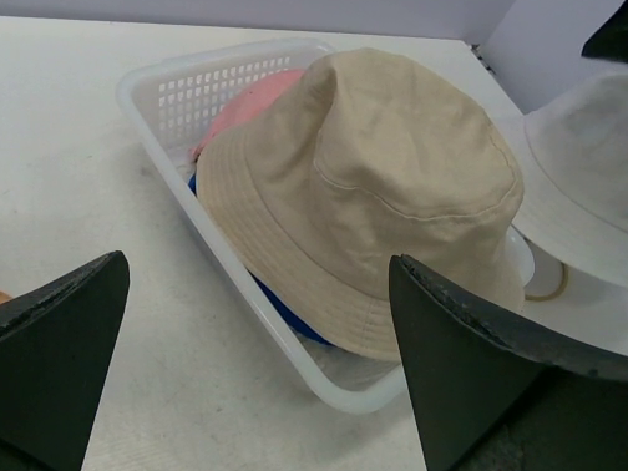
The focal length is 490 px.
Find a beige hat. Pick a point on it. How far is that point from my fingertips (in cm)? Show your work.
Where the fingertips would meet: pixel (260, 262), depth ≈ 14.9 cm
Beige hat: pixel (374, 162), depth ≈ 27.7 cm
Forward = object depth − fingertip depth = 27.7 − 14.9 = 12.8 cm
Right of the fingertips ≈ 6.0 cm
Down from the fingertips ≈ -4.2 cm
Distance = √(forward² + right² + down²) = √(12.8² + 6.0² + (-4.2)²) = 14.7 cm
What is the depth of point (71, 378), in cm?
10.9
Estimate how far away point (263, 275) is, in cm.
37.5
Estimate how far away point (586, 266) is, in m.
0.441
